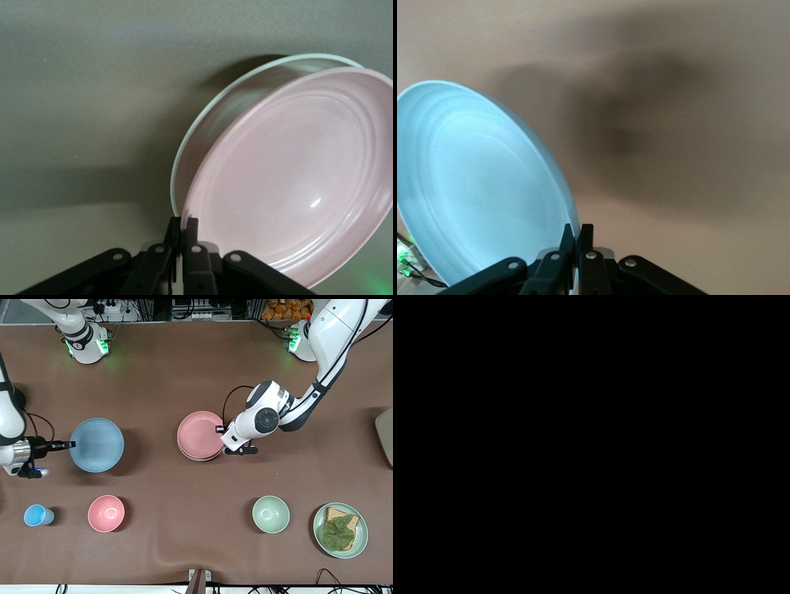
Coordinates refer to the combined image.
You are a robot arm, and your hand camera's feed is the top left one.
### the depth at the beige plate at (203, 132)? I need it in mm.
Roughly 179 millimetres

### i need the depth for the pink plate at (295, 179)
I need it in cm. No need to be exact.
Roughly 18 centimetres

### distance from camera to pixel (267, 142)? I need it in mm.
Roughly 161 millimetres

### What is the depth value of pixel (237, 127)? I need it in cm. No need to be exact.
Roughly 14 centimetres

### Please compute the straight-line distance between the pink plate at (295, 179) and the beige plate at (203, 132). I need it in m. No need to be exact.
Roughly 0.08 metres

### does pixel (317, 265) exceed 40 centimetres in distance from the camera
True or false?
False

